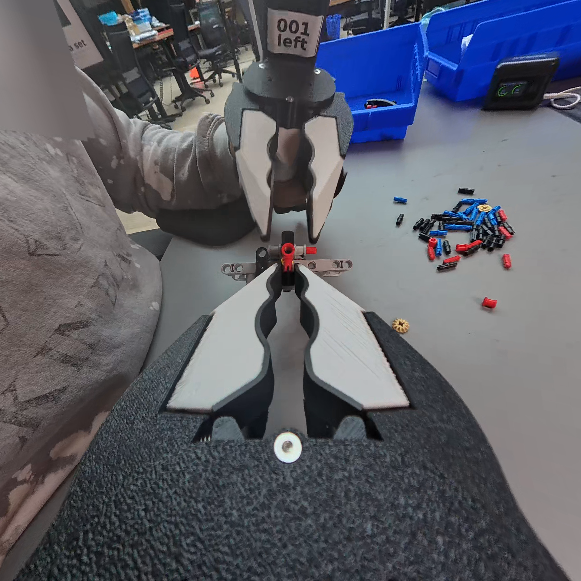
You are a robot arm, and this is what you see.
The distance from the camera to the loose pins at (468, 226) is 25.0 centimeters.
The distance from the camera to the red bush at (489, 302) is 19.3 centimeters.
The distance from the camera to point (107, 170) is 28.8 centimeters.
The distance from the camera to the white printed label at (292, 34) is 17.9 centimeters.
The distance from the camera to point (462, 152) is 34.8 centimeters.
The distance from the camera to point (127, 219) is 165.3 centimeters.
